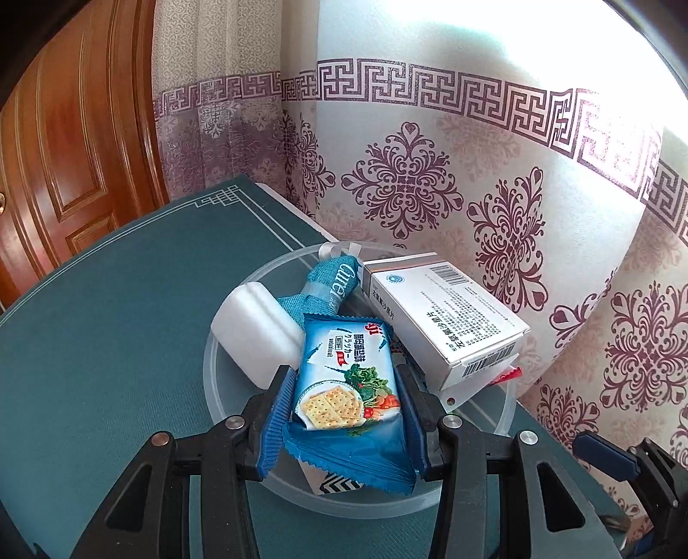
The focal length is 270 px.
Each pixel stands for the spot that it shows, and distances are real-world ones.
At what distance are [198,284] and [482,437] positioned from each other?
27.6 cm

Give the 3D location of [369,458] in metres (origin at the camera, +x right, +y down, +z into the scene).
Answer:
(0.009, 0.058, 0.087)

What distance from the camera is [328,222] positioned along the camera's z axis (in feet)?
1.07

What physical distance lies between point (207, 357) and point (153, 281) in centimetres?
17.0

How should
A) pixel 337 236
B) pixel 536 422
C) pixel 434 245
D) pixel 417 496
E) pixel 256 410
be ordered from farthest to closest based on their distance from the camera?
pixel 337 236
pixel 434 245
pixel 536 422
pixel 417 496
pixel 256 410

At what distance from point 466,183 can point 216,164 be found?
16.16 inches

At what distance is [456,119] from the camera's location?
0.663ft

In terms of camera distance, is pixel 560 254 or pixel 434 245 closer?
pixel 560 254

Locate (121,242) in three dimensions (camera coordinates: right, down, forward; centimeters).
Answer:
(-35.4, -9.4, 29.7)

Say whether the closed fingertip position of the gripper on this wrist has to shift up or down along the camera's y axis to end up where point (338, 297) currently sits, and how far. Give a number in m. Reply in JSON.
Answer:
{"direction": "up", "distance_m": 0.038}

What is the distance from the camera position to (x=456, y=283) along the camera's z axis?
0.16 m

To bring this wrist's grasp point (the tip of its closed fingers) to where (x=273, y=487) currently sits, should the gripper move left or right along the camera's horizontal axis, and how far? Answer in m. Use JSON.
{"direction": "left", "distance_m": 0.037}

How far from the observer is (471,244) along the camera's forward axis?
254 mm

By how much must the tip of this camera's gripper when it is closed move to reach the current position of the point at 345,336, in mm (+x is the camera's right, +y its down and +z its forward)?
(0, -17, 10)

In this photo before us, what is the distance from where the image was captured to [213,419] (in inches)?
5.16

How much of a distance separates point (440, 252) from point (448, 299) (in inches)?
7.12

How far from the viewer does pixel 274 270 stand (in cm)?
22.1

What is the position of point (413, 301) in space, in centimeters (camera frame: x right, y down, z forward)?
(3.6, -0.1, 14.0)

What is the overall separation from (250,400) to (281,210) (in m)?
0.32

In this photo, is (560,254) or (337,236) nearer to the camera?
(560,254)

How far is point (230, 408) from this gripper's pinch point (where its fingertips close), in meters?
0.08

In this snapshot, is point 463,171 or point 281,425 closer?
point 281,425

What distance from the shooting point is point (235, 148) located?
1.274 feet

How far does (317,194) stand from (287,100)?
230mm

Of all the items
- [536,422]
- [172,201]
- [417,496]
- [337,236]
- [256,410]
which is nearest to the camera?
[256,410]

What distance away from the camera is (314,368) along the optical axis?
0.394ft

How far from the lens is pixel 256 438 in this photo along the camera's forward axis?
7.1cm
